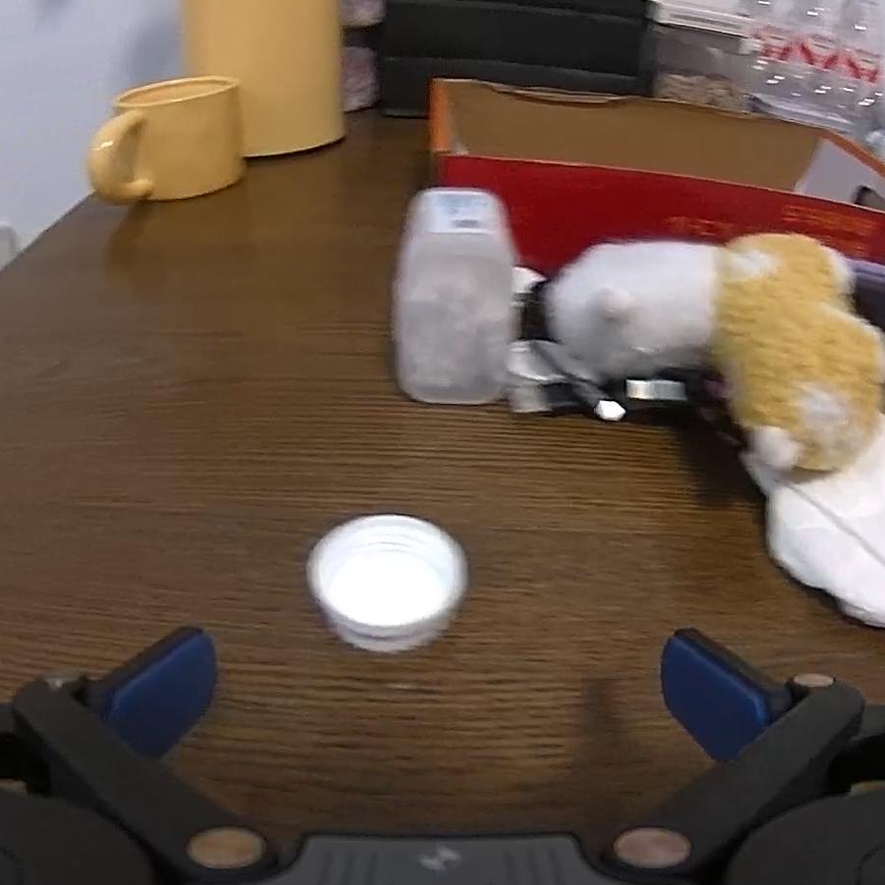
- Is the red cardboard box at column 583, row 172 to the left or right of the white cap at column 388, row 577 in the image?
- Right.
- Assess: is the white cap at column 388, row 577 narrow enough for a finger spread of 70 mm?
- Yes.
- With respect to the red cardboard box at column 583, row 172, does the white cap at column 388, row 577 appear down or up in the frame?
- Down.
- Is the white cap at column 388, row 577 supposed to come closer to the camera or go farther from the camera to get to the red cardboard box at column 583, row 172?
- Farther.
